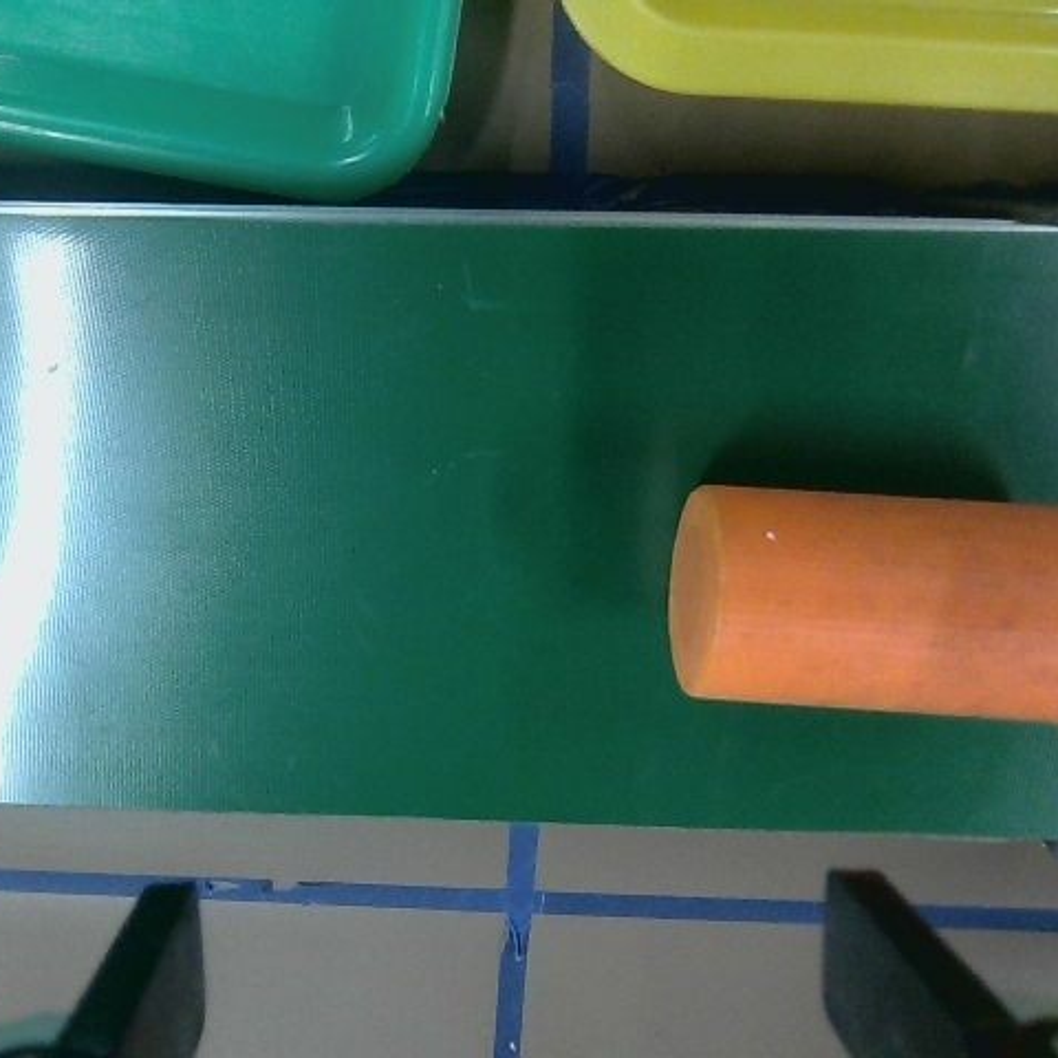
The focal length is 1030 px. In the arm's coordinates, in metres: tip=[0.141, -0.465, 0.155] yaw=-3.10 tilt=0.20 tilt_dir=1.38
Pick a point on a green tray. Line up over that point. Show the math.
Green tray: at (285, 98)
Where the gripper would land: (496, 655)
Offset right in the image ~ -0.053 m
Offset up in the image ~ 0.130 m
Image right, in the arm's axes = (cos(yaw), sin(yaw)) = (cos(-3.10), sin(-3.10)) = (-0.999, -0.042)
Image up, in the arm's axes = (-sin(yaw), cos(yaw)) = (0.042, -0.999)
Move = offset right * image right + offset up * image up = -0.053 * (-0.999, -0.042) + 0.130 * (0.042, -0.999) = (0.058, -0.128) m
New position = tip + move = (0.141, -0.465) + (0.058, -0.128) = (0.199, -0.593) m
Distance to move = sqrt(0.058**2 + (-0.128)**2) = 0.141 m
Lined up before the move (within 0.02 m)? 0.141 >= 0.02, so no
